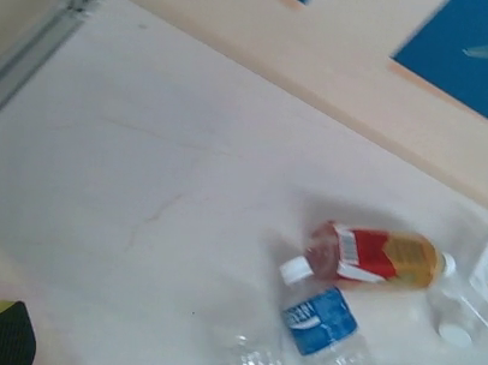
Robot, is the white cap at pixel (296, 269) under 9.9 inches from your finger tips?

no

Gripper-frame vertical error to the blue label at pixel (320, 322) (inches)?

The up/down move of the end effector in its own frame that lines it up with the blue label at pixel (320, 322) is 10.6 inches down.

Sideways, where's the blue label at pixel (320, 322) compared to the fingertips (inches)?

With respect to the gripper tips, the lateral displacement of the blue label at pixel (320, 322) is 2.2 inches right.

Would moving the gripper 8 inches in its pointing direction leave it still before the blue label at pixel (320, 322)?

yes

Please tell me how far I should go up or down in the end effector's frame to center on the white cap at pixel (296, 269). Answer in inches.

The up/down move of the end effector in its own frame that lines it up with the white cap at pixel (296, 269) is 9.7 inches down.

